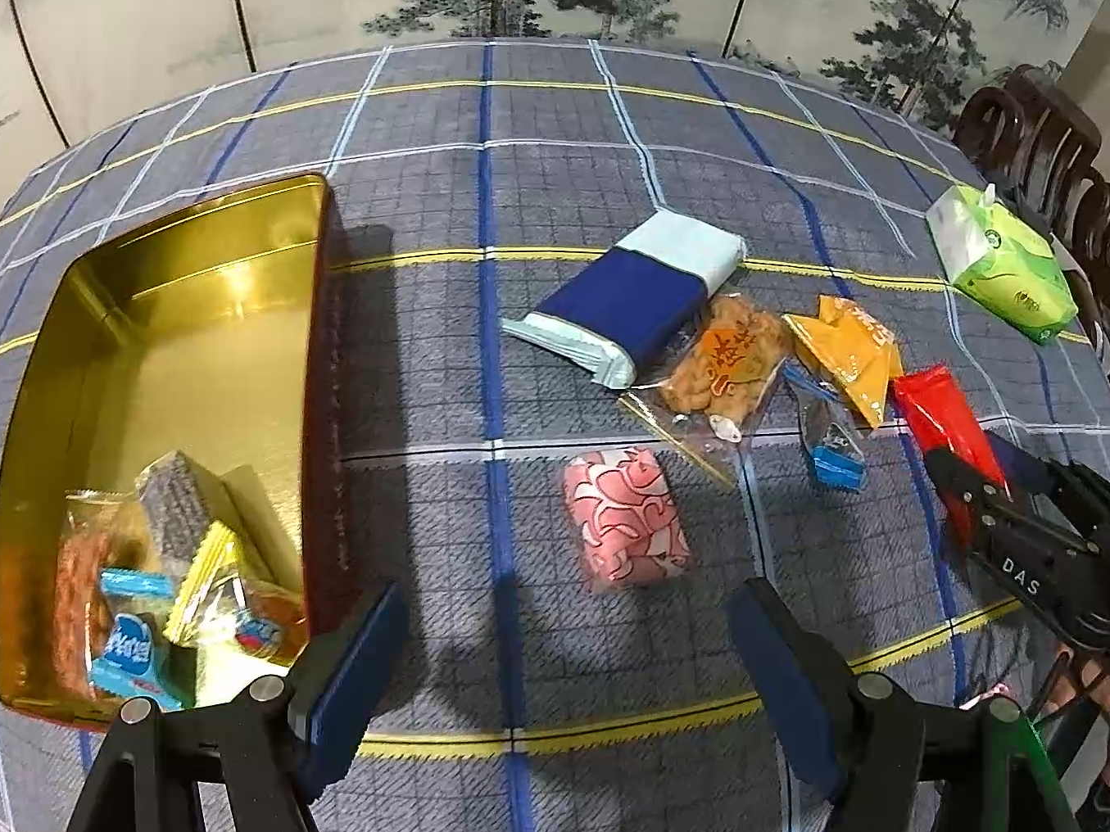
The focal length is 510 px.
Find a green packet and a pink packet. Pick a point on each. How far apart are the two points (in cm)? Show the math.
Green packet: pixel (980, 232), depth ≈ 25.6 cm
Pink packet: pixel (615, 490), depth ≈ 17.0 cm
Offset in the image plane ≈ 33.8 cm
Depth offset = 25.6 − 17.0 = 8.6 cm
Distance = √(offset in the image plane² + depth offset²) = √(33.8² + 8.6²) = 34.9 cm
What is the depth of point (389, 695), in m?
0.153
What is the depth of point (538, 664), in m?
0.165
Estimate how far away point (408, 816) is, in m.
0.135
